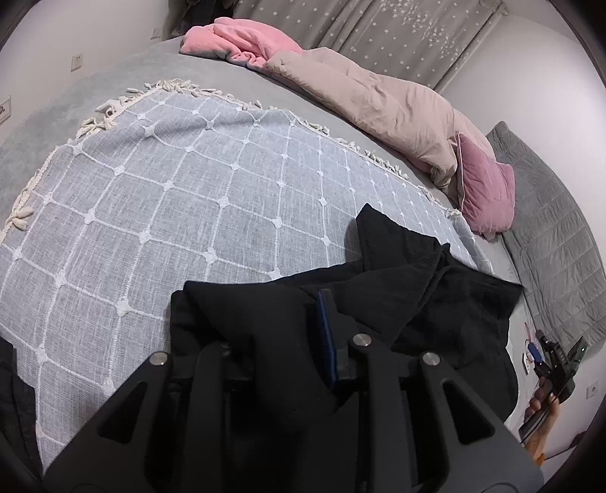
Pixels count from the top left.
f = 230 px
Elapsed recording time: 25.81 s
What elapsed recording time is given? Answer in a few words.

25.81 s

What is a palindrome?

A palindrome is a word or phrase that reads the same forwards and backwards.

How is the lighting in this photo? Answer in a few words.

Fairly soft indoor light

Guess how far the surface at (446, 74) is from the lens.

approx. 62.4 inches

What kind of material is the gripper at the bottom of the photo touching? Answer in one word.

Fabric

How much distance separates the camera from the surface at (156, 285)?

approx. 6.0 inches

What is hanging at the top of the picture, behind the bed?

It is a grey curtain with a pale pattern.

